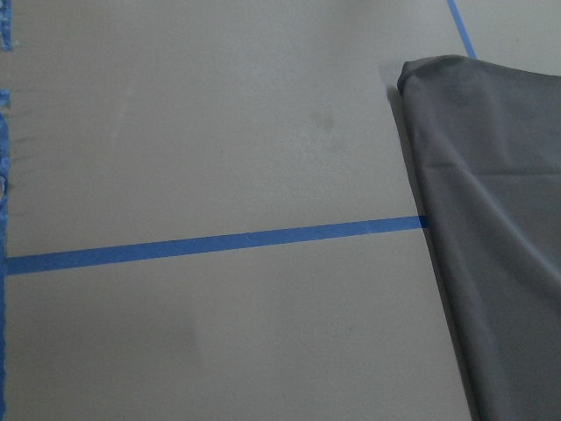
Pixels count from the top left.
Q: distance between the spot at (44,181) and the spot at (102,334) (centimeters)? Answer in JSON.

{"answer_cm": 9.9}

Seen from the camera, which is farther off, the spot at (102,279) or the spot at (244,220)? Answer in JSON.

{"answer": "spot at (244,220)"}

how far away is the spot at (44,181) from the camera in this shot
Answer in centimeters. Answer in JSON.

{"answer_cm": 24.6}

